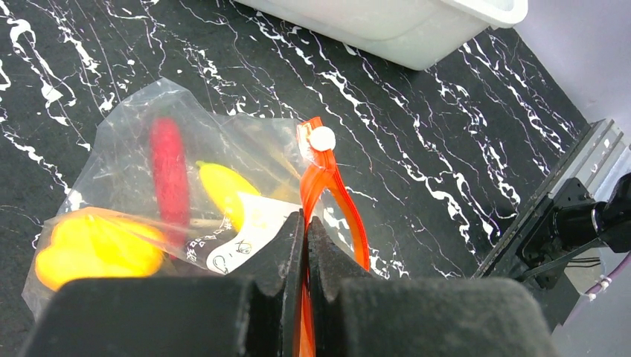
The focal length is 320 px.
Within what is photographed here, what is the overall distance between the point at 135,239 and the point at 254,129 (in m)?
0.170

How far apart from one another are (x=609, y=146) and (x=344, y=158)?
0.550 m

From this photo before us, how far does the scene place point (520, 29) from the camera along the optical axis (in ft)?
1.932

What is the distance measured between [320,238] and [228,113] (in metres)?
0.282

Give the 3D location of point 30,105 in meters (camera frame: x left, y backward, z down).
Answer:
(0.261, -0.297, -0.071)

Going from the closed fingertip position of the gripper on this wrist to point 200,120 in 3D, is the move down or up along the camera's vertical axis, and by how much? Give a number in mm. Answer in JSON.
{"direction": "up", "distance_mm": 85}

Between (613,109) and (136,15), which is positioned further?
(613,109)

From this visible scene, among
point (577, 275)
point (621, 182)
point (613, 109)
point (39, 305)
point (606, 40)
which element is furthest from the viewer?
point (613, 109)

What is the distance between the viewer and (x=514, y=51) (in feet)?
1.863

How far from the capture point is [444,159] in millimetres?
448

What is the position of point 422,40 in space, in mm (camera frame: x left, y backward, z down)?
(-139, -395, -175)

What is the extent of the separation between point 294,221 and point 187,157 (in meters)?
0.233

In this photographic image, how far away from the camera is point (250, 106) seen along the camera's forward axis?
1.217 ft

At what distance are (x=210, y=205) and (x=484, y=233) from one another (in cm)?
36.0

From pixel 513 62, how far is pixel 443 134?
0.240 meters

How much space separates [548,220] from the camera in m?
0.472

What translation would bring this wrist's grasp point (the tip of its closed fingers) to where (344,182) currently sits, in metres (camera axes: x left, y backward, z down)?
(-0.044, -0.237, -0.018)

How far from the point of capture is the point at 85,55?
32.5 centimetres

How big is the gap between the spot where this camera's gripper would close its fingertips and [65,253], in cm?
19.7

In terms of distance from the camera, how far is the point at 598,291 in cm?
47.7

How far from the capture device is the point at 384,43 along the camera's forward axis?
1.352ft

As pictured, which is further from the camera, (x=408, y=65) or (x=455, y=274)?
(x=408, y=65)

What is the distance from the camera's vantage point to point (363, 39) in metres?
0.412

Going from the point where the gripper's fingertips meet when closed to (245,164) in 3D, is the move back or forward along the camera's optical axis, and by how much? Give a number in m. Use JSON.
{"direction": "forward", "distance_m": 0.199}

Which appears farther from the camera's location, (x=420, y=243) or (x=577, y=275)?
(x=577, y=275)

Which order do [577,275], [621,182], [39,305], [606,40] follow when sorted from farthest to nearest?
[606,40]
[577,275]
[621,182]
[39,305]

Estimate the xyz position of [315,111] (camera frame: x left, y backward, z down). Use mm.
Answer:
(-8, -399, -86)
